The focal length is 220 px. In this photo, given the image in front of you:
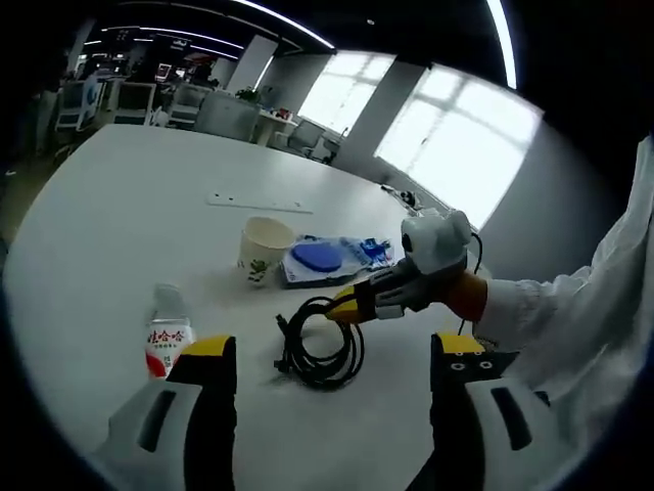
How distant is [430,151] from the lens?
2.297m

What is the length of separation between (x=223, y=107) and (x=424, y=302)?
1632 mm

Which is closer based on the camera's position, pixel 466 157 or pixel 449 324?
pixel 449 324

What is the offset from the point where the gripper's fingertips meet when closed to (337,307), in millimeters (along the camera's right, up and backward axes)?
(7, -29, -134)

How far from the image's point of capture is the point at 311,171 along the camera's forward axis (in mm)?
967

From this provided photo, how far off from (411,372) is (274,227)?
31.2 centimetres

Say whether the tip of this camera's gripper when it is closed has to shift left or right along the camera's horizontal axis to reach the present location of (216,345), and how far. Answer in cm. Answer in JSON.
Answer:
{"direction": "left", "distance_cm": 5.6}

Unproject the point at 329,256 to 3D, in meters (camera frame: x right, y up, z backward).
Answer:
(-0.008, -0.026, -0.424)

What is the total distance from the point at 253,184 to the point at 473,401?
2.018 feet

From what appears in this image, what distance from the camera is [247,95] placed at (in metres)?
2.672

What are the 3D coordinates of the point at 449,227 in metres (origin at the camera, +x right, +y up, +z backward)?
(0.120, 0.016, -0.202)

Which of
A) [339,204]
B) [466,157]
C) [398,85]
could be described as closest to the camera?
[339,204]

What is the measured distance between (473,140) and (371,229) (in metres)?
2.226

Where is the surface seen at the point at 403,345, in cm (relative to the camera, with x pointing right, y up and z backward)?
(12.2, -17.9, -33.4)

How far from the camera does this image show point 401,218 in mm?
1103

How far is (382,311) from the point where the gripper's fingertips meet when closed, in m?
0.125

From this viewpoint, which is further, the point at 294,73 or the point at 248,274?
the point at 294,73

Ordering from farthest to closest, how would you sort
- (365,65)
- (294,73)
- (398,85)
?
(294,73) → (365,65) → (398,85)

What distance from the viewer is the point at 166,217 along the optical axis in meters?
0.289

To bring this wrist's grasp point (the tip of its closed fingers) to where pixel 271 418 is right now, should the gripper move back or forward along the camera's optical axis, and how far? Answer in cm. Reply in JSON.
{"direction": "forward", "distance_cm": 2.9}

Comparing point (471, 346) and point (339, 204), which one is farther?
point (339, 204)

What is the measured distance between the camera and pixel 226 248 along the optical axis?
31.8 cm

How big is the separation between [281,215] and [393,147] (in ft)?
8.662

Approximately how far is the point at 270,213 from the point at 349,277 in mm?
230

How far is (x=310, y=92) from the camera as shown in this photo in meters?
3.765

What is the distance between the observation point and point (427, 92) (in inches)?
86.57

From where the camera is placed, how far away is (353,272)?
0.417 metres
